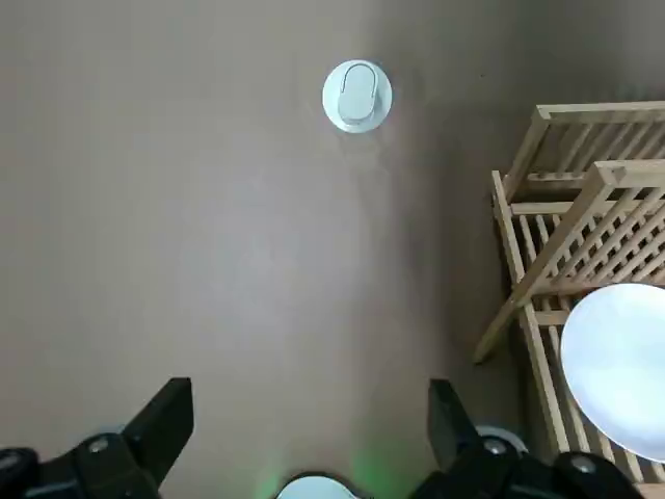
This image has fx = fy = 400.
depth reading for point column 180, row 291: 63 centimeters
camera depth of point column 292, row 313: 63 centimeters
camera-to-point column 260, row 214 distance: 60 centimeters
